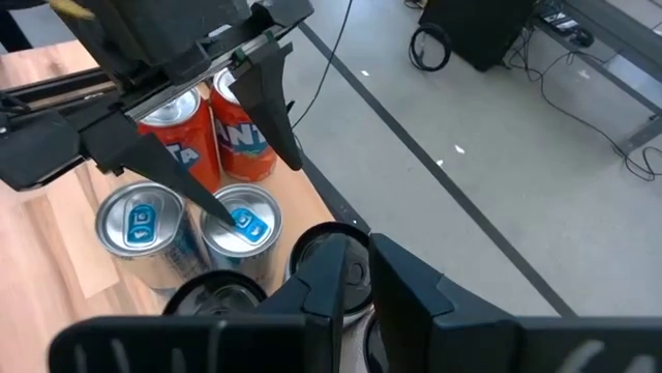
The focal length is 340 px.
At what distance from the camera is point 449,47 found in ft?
6.631

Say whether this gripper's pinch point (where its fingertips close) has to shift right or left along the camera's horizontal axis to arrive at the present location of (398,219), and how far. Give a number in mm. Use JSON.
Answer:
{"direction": "right", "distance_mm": 316}

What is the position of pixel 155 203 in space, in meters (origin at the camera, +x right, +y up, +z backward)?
(-0.108, -0.009, -0.211)

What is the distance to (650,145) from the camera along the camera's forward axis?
217.8 centimetres

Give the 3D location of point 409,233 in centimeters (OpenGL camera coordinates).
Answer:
(36.7, -20.0, -152.5)

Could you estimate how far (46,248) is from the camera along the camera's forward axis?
0.444m

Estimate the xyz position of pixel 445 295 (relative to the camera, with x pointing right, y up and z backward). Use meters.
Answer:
(0.023, -0.021, -0.066)

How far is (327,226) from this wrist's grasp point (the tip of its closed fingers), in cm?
9.5

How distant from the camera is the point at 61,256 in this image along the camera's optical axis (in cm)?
44.2

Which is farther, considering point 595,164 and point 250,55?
point 595,164

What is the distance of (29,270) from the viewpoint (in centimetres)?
42.7

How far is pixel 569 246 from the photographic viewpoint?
1.651m

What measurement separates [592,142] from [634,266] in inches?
32.28

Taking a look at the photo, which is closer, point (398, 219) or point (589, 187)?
point (398, 219)

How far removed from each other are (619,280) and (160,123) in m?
2.087

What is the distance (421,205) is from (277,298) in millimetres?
1620

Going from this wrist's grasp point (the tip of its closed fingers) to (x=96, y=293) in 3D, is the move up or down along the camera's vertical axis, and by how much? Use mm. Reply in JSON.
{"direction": "down", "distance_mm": 115}

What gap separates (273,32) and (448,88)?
2139 millimetres

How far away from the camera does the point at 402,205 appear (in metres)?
1.599

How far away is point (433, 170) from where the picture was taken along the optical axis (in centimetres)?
174.5

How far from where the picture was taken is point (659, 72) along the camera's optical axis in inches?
67.74

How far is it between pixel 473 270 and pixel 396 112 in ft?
3.105

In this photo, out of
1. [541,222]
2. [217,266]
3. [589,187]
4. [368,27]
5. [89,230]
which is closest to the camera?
[217,266]

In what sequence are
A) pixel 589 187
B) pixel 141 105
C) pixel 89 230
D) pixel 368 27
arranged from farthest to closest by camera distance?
1. pixel 368 27
2. pixel 589 187
3. pixel 89 230
4. pixel 141 105

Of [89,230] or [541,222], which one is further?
[541,222]

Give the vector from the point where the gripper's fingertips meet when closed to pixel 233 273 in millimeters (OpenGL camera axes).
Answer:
(-61, -26, -72)

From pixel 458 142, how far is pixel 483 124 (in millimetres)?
250
